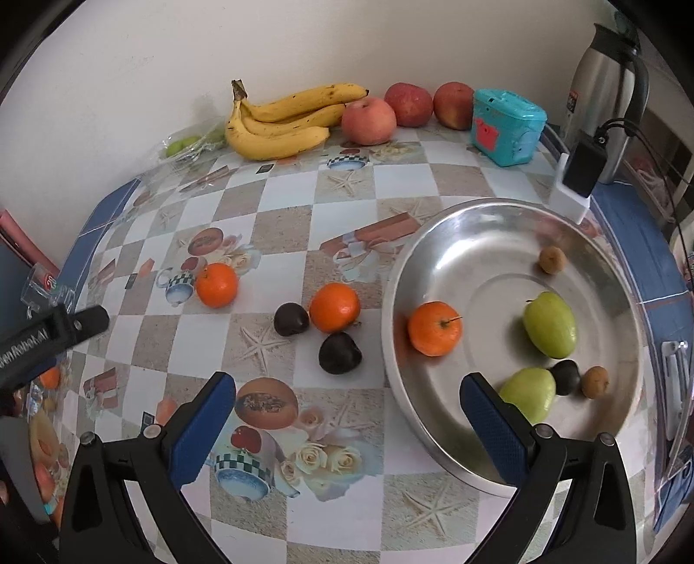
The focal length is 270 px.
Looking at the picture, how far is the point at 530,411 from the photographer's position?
0.121 metres

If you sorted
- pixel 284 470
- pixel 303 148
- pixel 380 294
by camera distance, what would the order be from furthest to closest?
pixel 303 148, pixel 380 294, pixel 284 470

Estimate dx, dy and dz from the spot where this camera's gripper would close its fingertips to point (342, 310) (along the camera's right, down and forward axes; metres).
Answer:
(-0.003, -0.029, 0.047)

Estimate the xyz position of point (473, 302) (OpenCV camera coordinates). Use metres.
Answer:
(0.101, 0.003, 0.193)

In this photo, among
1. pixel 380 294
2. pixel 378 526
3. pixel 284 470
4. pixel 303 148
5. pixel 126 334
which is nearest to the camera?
pixel 378 526

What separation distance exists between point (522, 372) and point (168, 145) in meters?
0.661

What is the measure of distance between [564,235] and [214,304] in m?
0.327

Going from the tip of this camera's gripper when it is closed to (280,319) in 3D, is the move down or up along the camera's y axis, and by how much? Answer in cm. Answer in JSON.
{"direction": "up", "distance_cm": 2.1}

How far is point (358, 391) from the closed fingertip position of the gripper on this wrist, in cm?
5.6

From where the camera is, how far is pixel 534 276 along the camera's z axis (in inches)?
7.61

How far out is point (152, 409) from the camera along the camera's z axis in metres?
0.189

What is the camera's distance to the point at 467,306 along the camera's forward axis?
0.193 meters

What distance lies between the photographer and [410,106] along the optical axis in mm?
294

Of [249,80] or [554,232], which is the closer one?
[554,232]

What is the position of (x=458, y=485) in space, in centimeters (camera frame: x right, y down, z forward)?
(7.5, 12.4, 13.4)

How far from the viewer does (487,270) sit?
0.203m

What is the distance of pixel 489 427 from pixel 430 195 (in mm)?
234

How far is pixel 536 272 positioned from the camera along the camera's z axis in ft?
0.637

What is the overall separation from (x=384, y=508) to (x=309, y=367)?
0.384ft

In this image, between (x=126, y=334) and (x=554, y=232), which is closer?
(x=554, y=232)

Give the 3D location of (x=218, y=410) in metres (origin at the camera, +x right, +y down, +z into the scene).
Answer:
(-0.049, 0.043, 0.088)

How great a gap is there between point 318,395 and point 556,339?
17.4 centimetres

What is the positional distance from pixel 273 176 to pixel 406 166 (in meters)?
0.165

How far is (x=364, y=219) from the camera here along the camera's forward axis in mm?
249

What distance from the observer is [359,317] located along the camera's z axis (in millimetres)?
204

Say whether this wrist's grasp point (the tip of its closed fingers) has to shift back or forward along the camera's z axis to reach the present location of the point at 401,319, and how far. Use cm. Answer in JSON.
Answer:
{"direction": "forward", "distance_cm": 4.4}

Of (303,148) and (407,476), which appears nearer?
(407,476)
